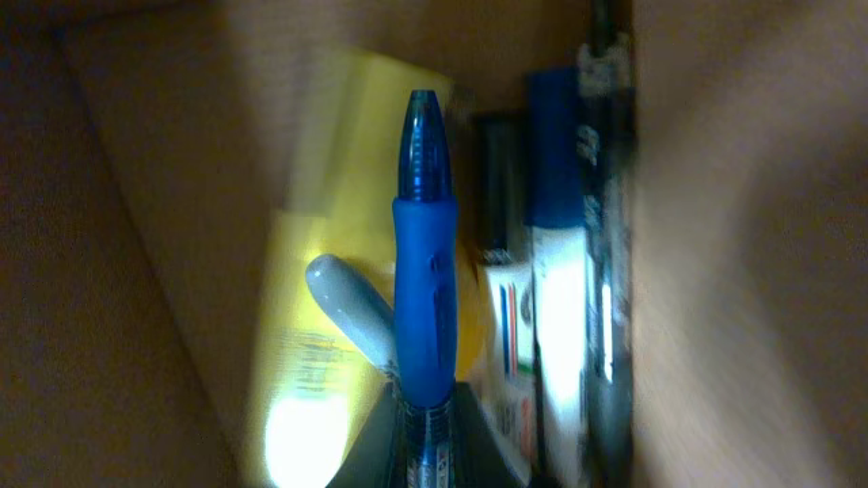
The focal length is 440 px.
Please tell me the depth of the blue cap at column 556, row 210 as seen from the camera. Measure in centimetres. Answer: 10.9 cm
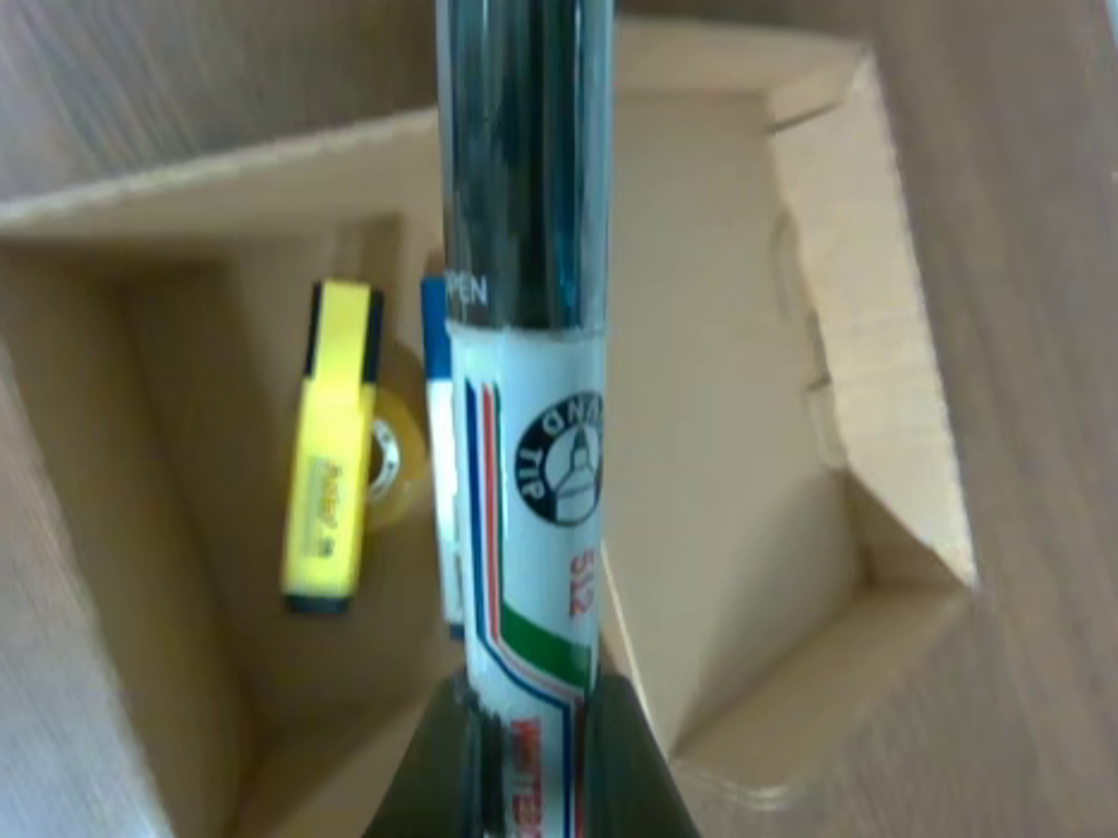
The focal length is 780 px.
Please tell me the depth of the yellow highlighter as seen from the camera. Measure in centimetres. Answer: 26.9 cm
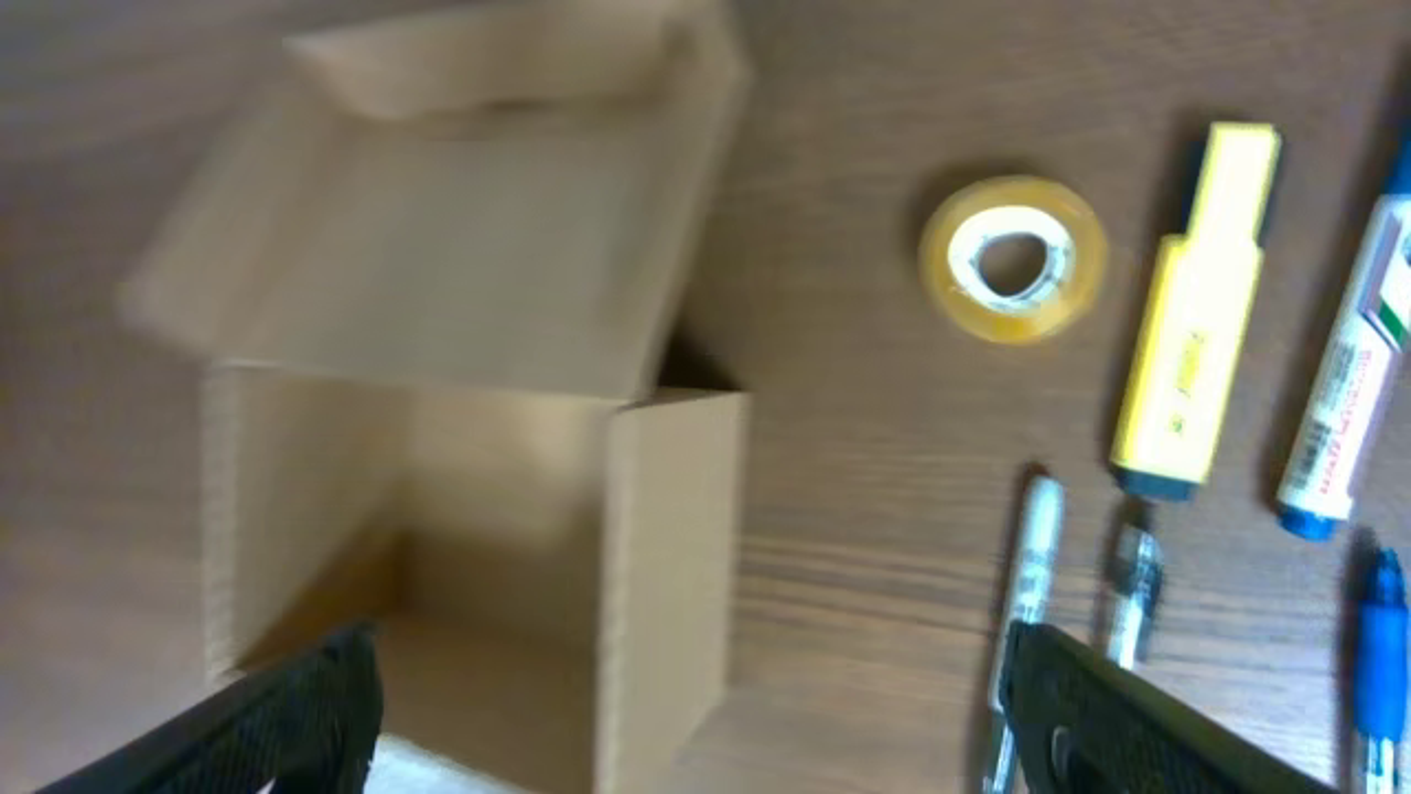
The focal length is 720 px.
Please tell me the depth of the tape roll as seen from the camera. Measure in centimetres. Answer: 23.9 cm
